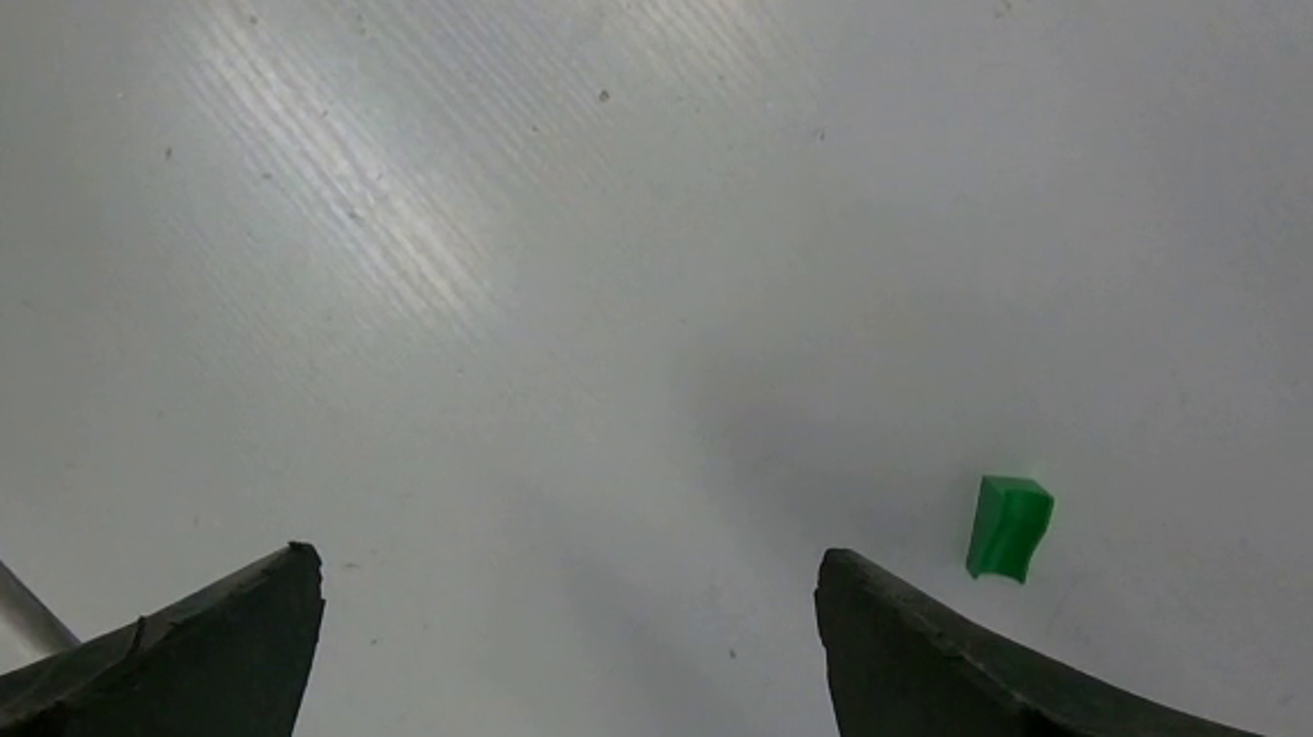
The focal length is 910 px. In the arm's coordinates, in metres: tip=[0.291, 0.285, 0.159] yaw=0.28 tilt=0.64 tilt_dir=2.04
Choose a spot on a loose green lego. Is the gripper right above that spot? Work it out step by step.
Loose green lego: at (1008, 526)
Spot straight below the gripper: (648, 400)
Offset right in the image: about 0.110 m
Offset up in the image: about -0.033 m
Image right, in the arm's axes = (cos(yaw), sin(yaw)) = (cos(0.28), sin(0.28)) = (0.961, 0.276)
Image up, in the arm's axes = (-sin(yaw), cos(yaw)) = (-0.276, 0.961)
Move = offset right * image right + offset up * image up = 0.110 * (0.961, 0.276) + (-0.033) * (-0.276, 0.961) = (0.115, -0.001) m
Target = tip + move = (0.291, 0.285) + (0.115, -0.001) = (0.406, 0.284) m
Distance to move = sqrt(0.115^2 + (-0.001)^2) = 0.115 m
Lined up (within 0.02 m)? 0.115 >= 0.02, so no
